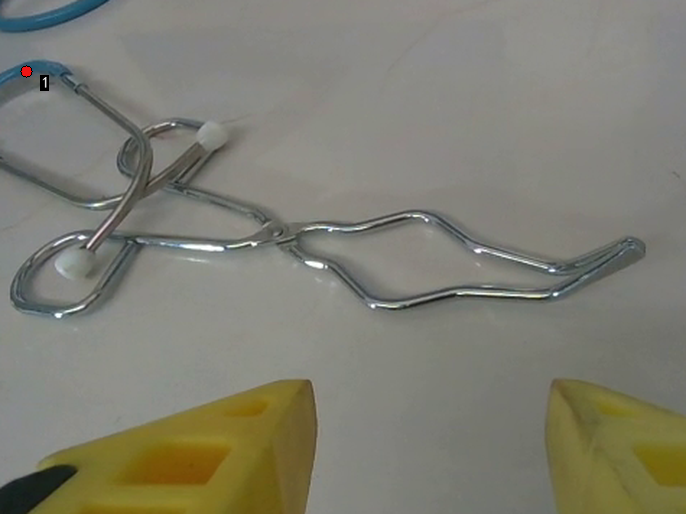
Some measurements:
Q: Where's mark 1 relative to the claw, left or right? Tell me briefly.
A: I'd say left.
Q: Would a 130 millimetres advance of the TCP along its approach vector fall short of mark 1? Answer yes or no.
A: yes
